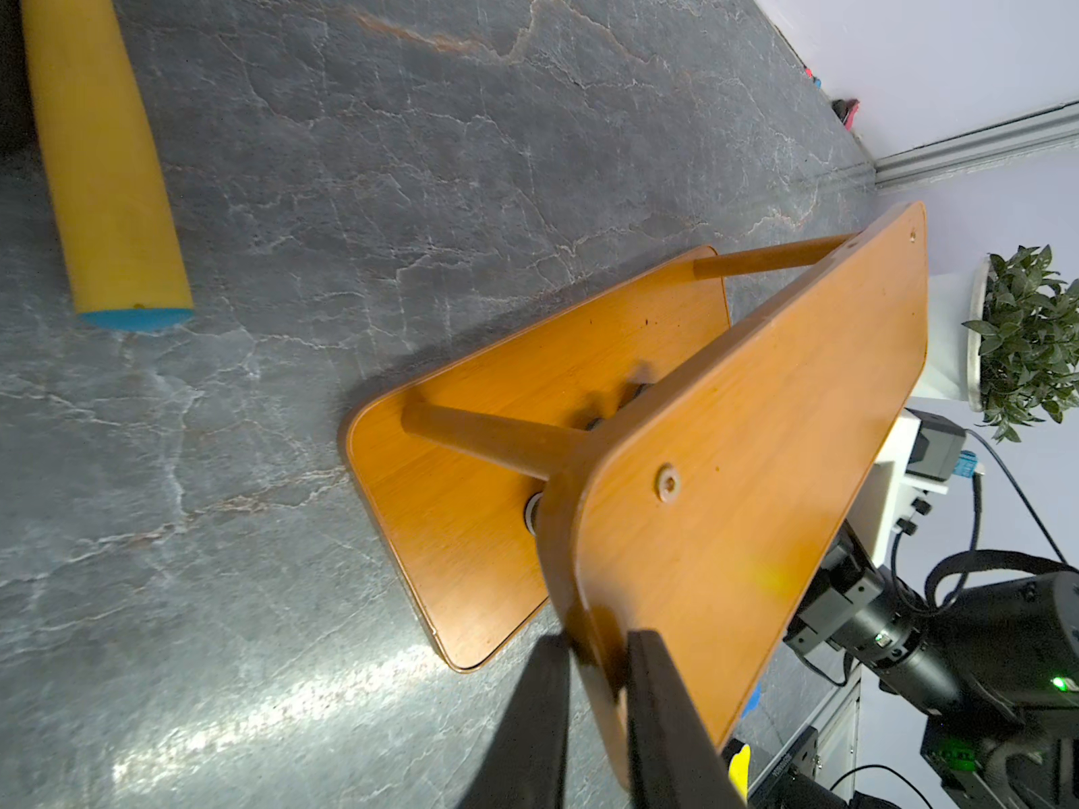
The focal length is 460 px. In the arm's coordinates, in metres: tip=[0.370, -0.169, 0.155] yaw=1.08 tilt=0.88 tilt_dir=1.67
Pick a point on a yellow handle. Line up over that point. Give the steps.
Yellow handle: at (127, 274)
Where the gripper would land: (588, 656)
Error right in the image ≈ -0.068 m
Error up in the image ≈ 0.083 m
Image right, in the arm's axes = (cos(yaw), sin(yaw)) = (cos(1.08), sin(1.08)) = (0.471, 0.882)
Image up, in the arm's axes = (-sin(yaw), cos(yaw)) = (-0.882, 0.471)
Move = error right * image right + error up * image up = -0.068 * (0.471, 0.882) + 0.083 * (-0.882, 0.471) = (-0.105, -0.021) m
Goal = tip + move = (0.370, -0.169) + (-0.105, -0.021) = (0.265, -0.190) m
Length of the move = sqrt((-0.105)^2 + (-0.021)^2) = 0.107 m
Lined up before the move (within 0.02 m)? 0.107 >= 0.02, so no
